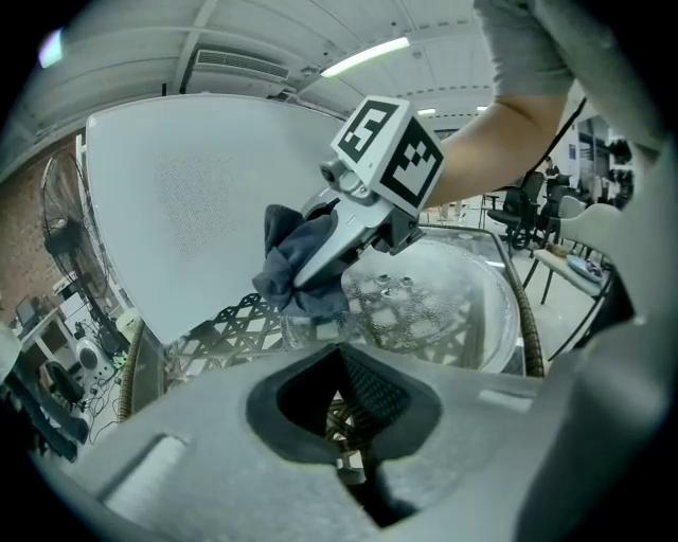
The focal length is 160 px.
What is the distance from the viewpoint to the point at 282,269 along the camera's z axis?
156 mm

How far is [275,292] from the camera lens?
6.07 inches

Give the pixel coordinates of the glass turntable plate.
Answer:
[466,307]

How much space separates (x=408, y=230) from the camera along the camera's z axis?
147mm

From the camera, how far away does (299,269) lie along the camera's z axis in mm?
162

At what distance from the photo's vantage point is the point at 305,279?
157mm

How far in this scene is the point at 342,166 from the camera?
130 mm

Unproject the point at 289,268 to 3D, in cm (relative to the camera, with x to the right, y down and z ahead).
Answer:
(-5.1, 0.1, 15.8)

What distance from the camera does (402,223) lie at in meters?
0.136

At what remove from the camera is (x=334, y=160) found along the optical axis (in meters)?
0.128
